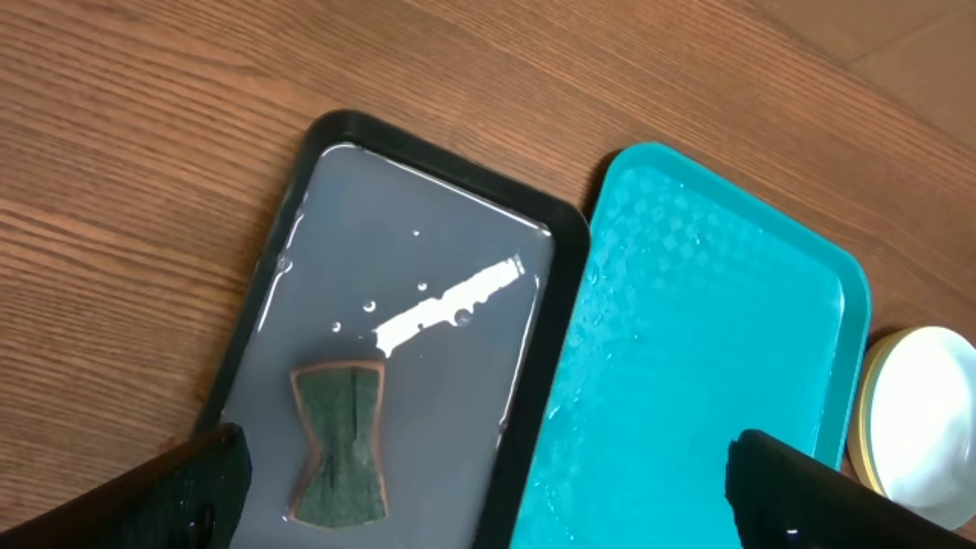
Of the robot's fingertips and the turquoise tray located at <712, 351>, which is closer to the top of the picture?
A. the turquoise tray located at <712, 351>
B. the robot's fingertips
A

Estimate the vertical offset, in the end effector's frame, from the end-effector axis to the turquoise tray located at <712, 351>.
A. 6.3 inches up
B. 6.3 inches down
B

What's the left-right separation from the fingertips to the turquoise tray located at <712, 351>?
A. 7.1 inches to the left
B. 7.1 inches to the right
B

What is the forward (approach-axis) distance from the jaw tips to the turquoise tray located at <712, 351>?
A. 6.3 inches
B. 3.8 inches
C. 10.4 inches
C

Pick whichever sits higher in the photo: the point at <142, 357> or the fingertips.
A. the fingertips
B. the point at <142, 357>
B

